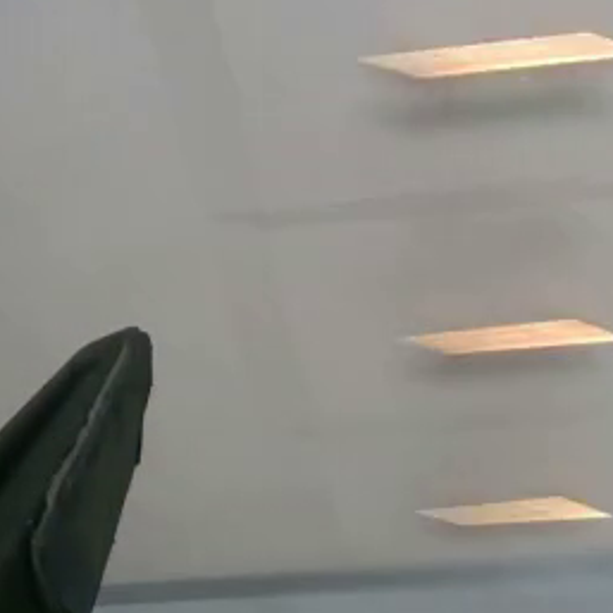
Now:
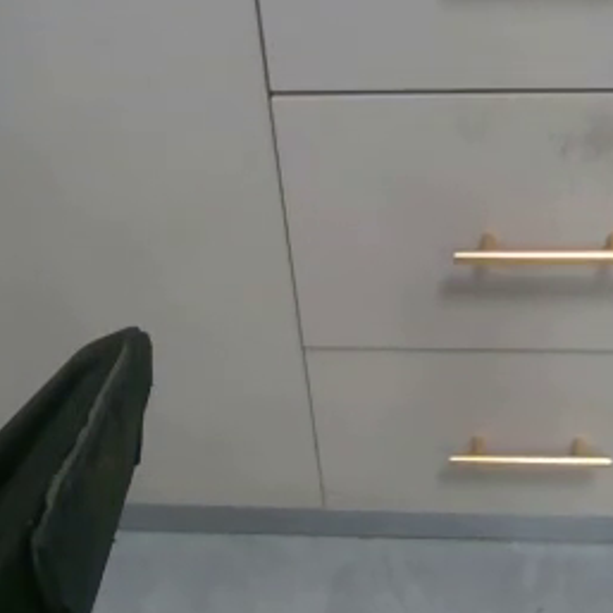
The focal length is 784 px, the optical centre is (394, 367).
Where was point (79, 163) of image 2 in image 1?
[81, 297]
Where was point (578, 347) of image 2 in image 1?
[551, 408]
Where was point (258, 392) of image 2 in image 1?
[262, 473]
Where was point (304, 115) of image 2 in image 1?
[279, 241]
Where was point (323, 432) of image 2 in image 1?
[325, 502]
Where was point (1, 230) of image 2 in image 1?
[14, 359]
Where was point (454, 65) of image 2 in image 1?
[410, 188]
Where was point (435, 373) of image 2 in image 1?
[423, 442]
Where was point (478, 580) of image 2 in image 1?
out of view
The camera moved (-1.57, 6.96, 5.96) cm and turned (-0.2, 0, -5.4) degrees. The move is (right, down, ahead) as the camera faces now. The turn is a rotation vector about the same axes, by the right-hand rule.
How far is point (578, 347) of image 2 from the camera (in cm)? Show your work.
Same point in image 1: (551, 408)
Lens distortion: small
With the camera's turn undone = (551, 408) rotated by (0.2, 0, 5.4) degrees = (547, 420)
Parallax in y = 420 - 347 = 73 px
Pixels from centre = 420 - 367 = 53 px
Depth = (focal length * move down - pixels from centre * move ahead) / parallax = (784 * 6.96 - 53 * 5.96) / 73 = (5456.64 - 315.88) / 73 = 5140.76 / 73 = 70.4 cm
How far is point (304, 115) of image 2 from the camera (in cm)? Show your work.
Same point in image 1: (279, 241)
Lens distortion: small
With the camera's turn undone = (279, 241) rotated by (0.2, 0, 5.4) degrees = (291, 228)
Parallax in y = 228 - 115 = 113 px
Pixels from centre = 228 - 367 = -139 px
Depth = (focal length * move down - pixels from centre * move ahead) / parallax = (784 * 6.96 - (-139) * 5.96) / 113 = (5456.64 - (-828.44)) / 113 = 6285.08 / 113 = 55.6 cm
